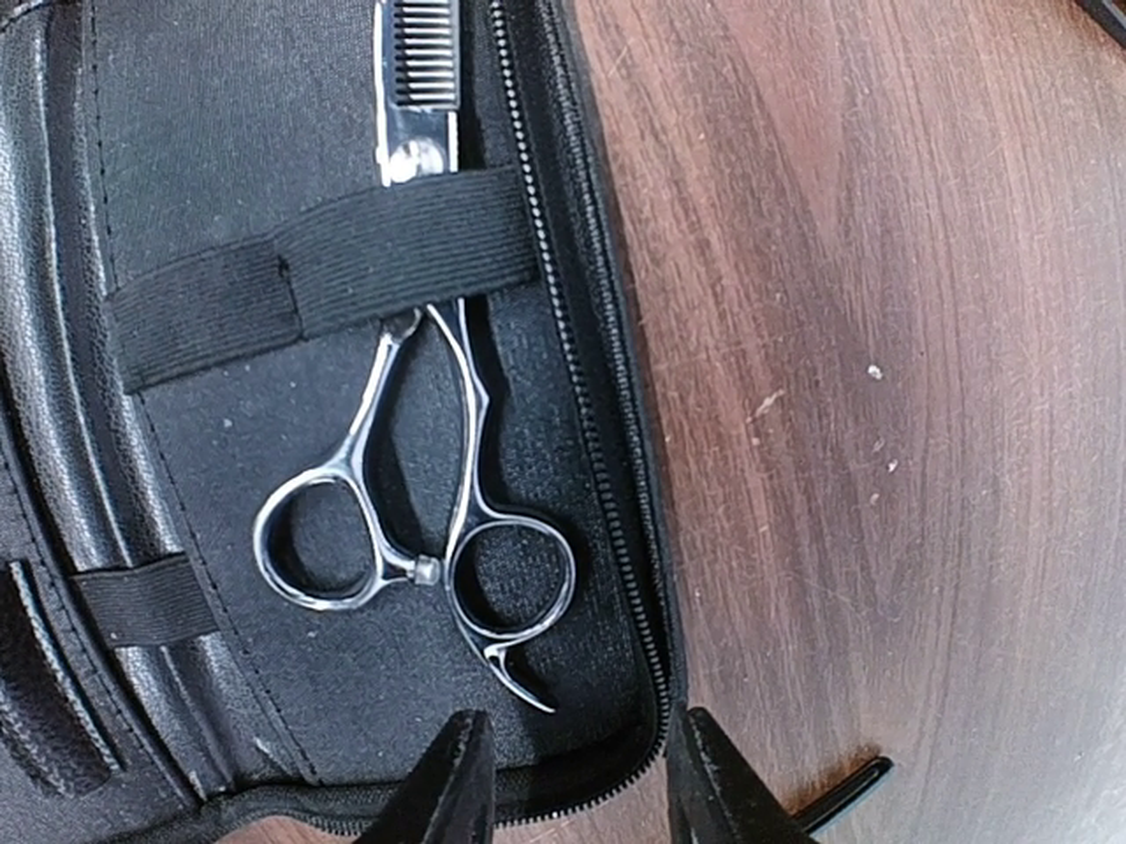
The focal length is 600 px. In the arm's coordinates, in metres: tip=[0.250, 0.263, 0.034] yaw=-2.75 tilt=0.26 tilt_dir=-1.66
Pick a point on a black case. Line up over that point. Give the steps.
Black case: pixel (182, 707)
Going straight down, the gripper lands at: (570, 686)
Error right in the image: about -0.085 m
Error up in the image: about -0.007 m
Image right, in the arm's axes = (cos(yaw), sin(yaw)) = (cos(-2.75), sin(-2.75)) = (-0.924, -0.382)
Image up, in the arm's axes = (-sin(yaw), cos(yaw)) = (0.382, -0.924)
Move = error right * image right + error up * image up = -0.085 * (-0.924, -0.382) + (-0.007) * (0.382, -0.924) = (0.076, 0.039) m
New position = tip + move = (0.250, 0.263) + (0.076, 0.039) = (0.326, 0.302) m
Distance to move = sqrt(0.076^2 + 0.039^2) = 0.085 m
Lined up already (within 0.02 m)? 0.085 >= 0.02, so no
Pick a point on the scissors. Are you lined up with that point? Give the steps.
Scissors: pixel (416, 30)
Going straight down, the gripper lands at: (570, 686)
Error right in the image: about -0.024 m
Error up in the image: about 0.118 m
Image right, in the arm's axes = (cos(yaw), sin(yaw)) = (cos(-2.75), sin(-2.75)) = (-0.924, -0.382)
Image up, in the arm's axes = (-sin(yaw), cos(yaw)) = (0.382, -0.924)
Move = error right * image right + error up * image up = -0.024 * (-0.924, -0.382) + 0.118 * (0.382, -0.924) = (0.067, -0.100) m
New position = tip + move = (0.250, 0.263) + (0.067, -0.100) = (0.317, 0.163) m
Distance to move = sqrt(0.067^2 + (-0.100)^2) = 0.120 m
Lined up (within 0.02 m)? 0.120 >= 0.02, so no
